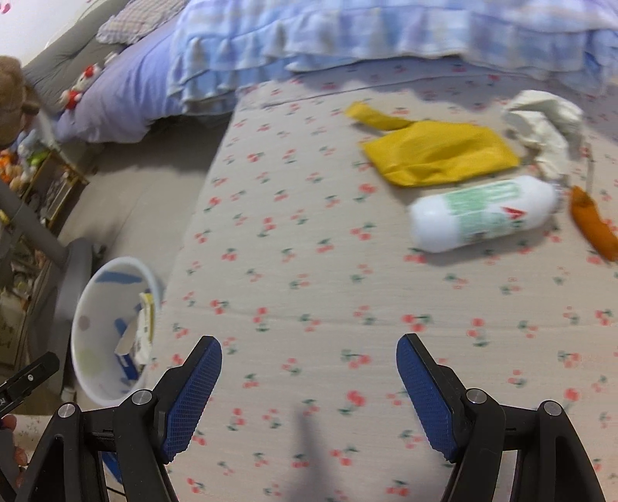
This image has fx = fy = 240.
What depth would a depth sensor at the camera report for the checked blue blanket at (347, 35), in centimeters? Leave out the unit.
21.7
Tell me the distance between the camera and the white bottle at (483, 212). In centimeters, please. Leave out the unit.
14.5
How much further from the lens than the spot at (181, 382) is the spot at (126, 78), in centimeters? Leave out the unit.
49.4
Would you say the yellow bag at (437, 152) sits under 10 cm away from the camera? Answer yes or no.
No.
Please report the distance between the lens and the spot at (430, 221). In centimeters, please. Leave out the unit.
15.7
